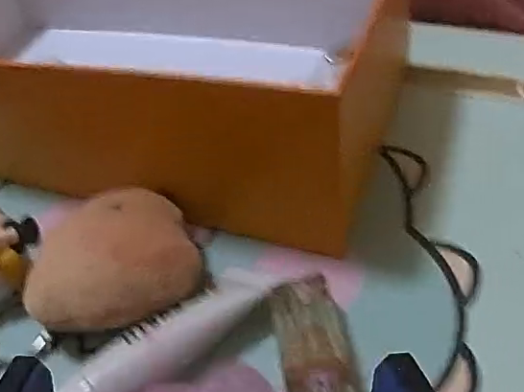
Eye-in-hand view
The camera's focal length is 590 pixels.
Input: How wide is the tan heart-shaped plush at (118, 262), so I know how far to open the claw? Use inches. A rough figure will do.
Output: Approx. 2 in.
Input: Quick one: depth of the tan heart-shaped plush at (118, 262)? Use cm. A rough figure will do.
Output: Approx. 17 cm.
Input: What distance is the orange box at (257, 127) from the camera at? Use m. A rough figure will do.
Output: Approx. 0.17 m.
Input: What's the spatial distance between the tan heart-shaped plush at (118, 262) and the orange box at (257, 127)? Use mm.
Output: Approx. 56 mm.
